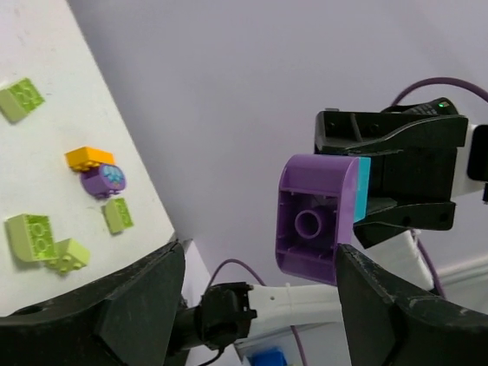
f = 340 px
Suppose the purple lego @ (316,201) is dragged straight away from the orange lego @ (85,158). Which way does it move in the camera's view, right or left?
Right.
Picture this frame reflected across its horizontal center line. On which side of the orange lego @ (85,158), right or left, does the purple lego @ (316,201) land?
Right.
